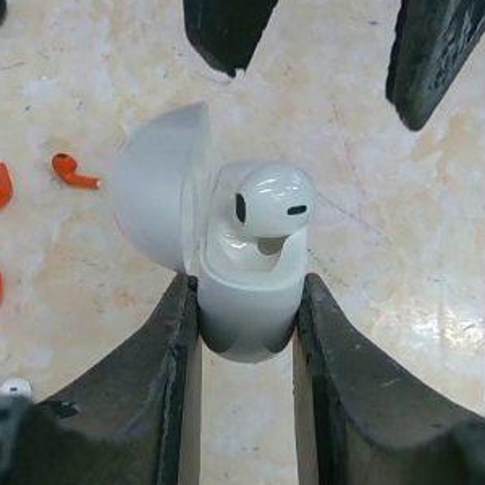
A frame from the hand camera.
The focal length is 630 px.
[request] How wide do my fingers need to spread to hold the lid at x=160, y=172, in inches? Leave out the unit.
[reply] 0.7
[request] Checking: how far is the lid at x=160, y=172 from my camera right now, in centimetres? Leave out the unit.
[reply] 11.5
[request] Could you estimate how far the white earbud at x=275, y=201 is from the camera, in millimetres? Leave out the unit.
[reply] 117
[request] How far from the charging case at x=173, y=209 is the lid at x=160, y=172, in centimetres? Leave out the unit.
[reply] 0.9
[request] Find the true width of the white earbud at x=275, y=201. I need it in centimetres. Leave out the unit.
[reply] 1.5
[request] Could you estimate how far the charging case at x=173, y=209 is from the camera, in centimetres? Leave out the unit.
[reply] 11.0
